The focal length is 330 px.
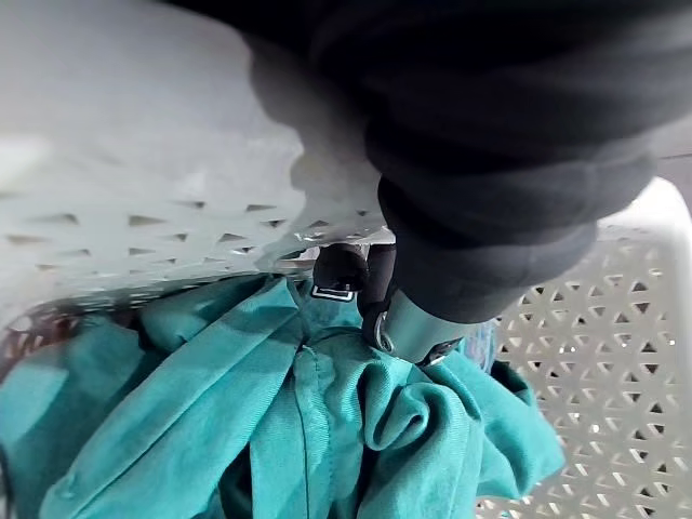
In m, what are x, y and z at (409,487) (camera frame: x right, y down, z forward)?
(0.015, 0.061, 0.093)

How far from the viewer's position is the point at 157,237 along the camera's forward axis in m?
0.076

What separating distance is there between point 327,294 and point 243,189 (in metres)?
0.060

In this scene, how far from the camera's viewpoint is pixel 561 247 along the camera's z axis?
6.8 centimetres

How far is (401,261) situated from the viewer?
8.0 cm

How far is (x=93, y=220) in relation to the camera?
0.064 metres

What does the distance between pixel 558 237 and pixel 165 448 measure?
0.116 meters

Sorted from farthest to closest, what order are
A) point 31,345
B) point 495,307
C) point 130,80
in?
1. point 31,345
2. point 495,307
3. point 130,80

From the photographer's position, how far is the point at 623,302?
19.9 cm

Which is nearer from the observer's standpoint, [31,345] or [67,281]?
[67,281]

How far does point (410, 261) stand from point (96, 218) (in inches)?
2.56

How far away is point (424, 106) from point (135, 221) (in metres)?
0.061

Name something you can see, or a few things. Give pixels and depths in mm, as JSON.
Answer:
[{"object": "teal cloth", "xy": [269, 433], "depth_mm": 99}]

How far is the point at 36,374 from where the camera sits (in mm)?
110

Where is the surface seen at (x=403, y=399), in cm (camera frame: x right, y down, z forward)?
(1.4, 3.8, 9.6)

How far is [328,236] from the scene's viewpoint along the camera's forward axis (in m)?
0.105

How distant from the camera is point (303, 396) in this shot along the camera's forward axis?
3.95 inches

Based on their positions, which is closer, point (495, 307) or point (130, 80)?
point (130, 80)
